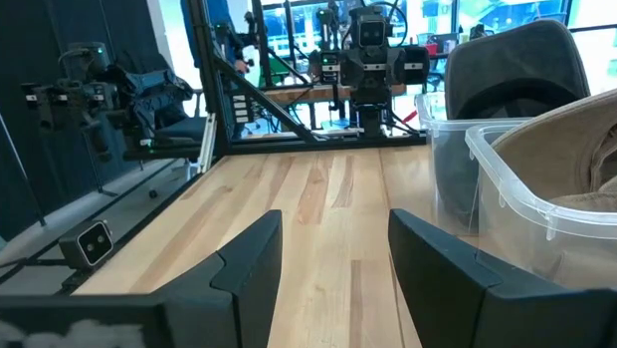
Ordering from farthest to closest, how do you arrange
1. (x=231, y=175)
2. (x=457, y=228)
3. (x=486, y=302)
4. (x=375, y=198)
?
(x=231, y=175)
(x=375, y=198)
(x=457, y=228)
(x=486, y=302)

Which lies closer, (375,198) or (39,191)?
(375,198)

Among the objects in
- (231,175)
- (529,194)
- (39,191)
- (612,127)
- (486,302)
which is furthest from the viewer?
(39,191)

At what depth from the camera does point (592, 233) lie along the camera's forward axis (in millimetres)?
155

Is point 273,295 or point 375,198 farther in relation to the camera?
point 375,198

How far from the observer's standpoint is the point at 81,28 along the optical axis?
249.3 cm

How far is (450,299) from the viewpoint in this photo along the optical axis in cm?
6.9

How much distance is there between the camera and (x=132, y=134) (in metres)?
0.836

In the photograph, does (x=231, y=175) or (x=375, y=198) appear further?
(x=231, y=175)

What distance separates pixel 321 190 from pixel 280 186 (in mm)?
84

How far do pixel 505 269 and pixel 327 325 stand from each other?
10.24 inches

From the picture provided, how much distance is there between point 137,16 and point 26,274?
2.338 metres

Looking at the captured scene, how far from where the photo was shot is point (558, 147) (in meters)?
0.267

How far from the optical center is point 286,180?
621 mm

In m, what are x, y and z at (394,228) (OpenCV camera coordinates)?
(0.026, 0.017, 0.099)

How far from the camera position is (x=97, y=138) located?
760 millimetres

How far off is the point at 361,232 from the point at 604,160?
10.13 inches

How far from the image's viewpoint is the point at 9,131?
89.61 inches

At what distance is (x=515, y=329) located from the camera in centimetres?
5.0

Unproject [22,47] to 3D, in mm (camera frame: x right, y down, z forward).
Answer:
(-2006, -886, 2268)

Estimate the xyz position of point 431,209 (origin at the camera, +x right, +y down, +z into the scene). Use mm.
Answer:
(177, 52, 463)

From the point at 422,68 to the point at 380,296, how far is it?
0.400 m

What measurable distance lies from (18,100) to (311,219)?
2811mm
